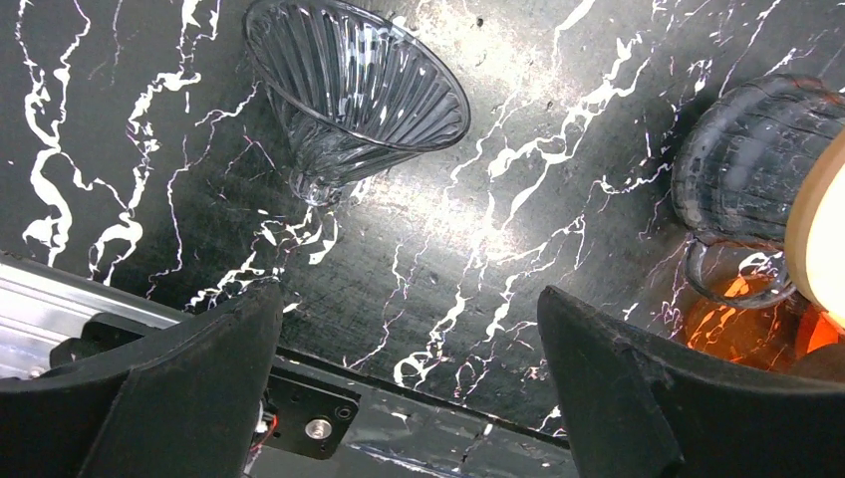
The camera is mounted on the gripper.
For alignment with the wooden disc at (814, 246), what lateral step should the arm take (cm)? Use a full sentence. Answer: Taken left-right from the claw, the wooden disc at (814, 246) is located 18.1 centimeters to the right.
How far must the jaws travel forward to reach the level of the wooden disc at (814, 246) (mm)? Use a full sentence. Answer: Looking down the gripper's axis, the fingertips are behind the wooden disc at (814, 246) by 38 millimeters.
